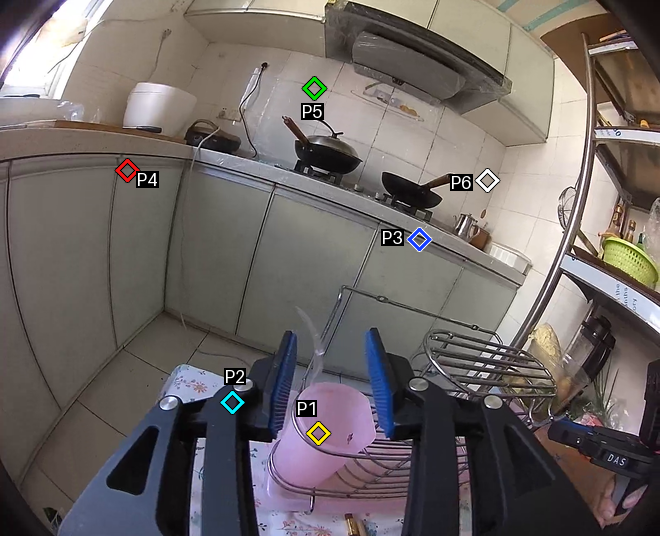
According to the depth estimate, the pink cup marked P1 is 14 centimetres from the camera.
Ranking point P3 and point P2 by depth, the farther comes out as point P3.
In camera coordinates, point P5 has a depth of 117 centimetres.
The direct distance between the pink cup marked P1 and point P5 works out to 154 centimetres.
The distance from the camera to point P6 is 133 centimetres.
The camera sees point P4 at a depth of 49 centimetres.
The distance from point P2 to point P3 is 92 centimetres.
